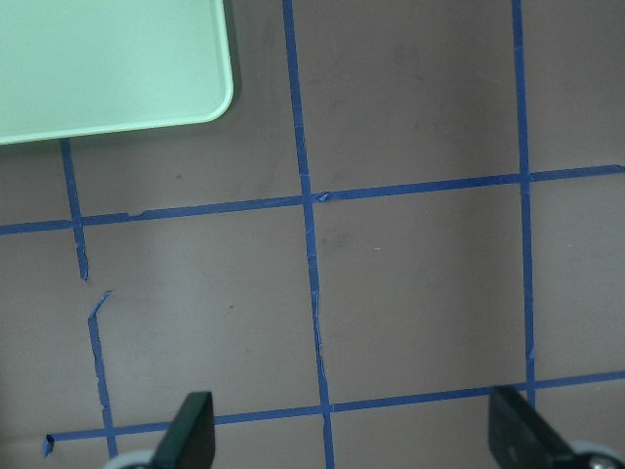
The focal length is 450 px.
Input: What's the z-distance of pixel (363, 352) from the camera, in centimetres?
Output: Roughly 52 centimetres.
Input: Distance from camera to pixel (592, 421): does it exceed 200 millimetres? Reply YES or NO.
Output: YES
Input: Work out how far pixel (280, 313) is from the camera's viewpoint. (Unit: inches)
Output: Looks like 20 inches.
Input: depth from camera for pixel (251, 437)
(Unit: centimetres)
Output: I'd say 52 centimetres.
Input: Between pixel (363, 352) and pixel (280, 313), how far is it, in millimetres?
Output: About 105 millimetres apart.
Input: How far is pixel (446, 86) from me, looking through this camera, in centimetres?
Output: 48 centimetres from the camera.
